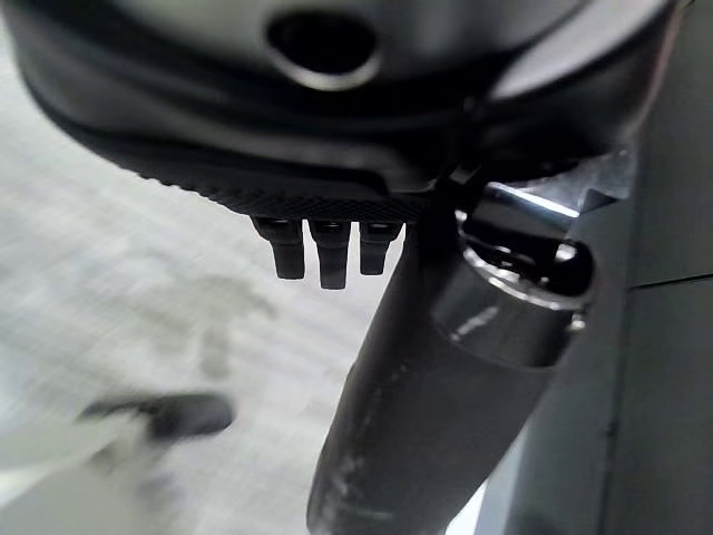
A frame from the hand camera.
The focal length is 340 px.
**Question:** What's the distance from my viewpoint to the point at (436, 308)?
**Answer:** ~6.4 centimeters.

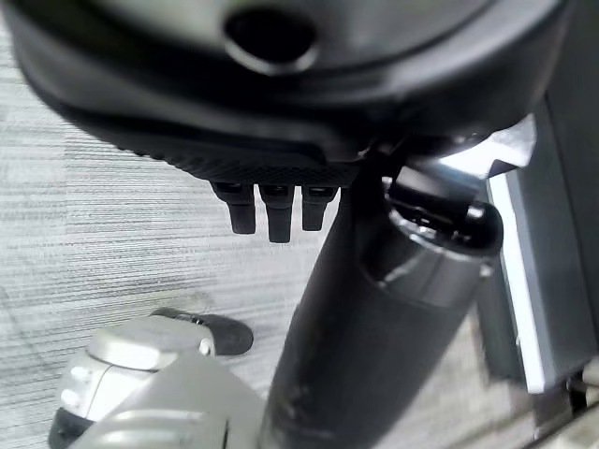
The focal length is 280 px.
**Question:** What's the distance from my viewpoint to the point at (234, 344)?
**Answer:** ~56.9 centimeters.

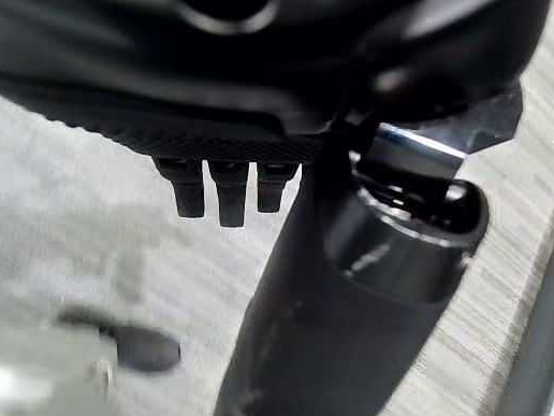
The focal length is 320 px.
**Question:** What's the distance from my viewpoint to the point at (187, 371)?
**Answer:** ~52.0 centimeters.

